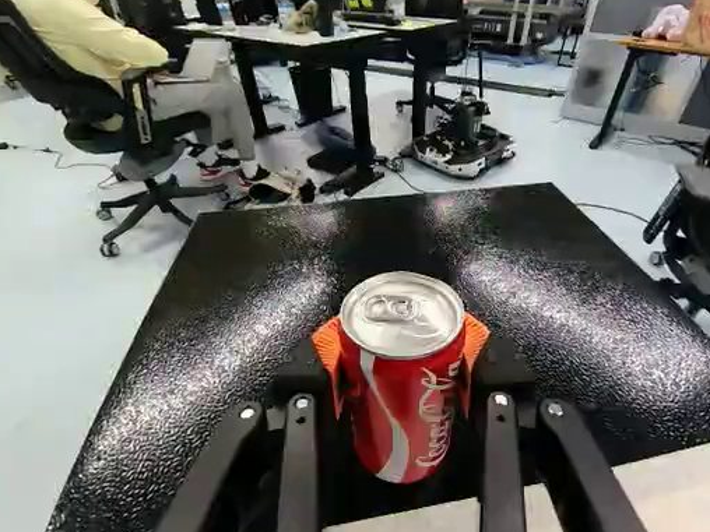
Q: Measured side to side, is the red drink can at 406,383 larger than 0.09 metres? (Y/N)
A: N
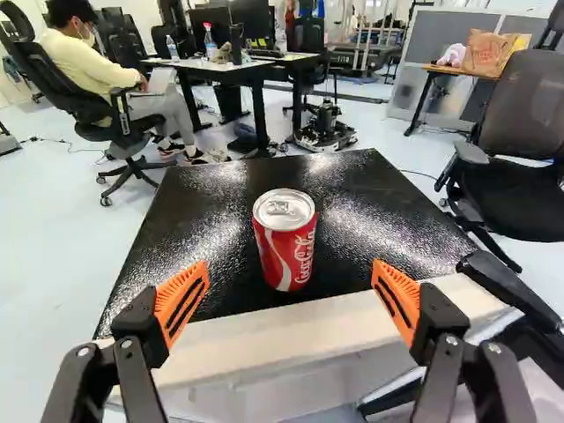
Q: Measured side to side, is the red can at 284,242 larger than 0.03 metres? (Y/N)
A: Y
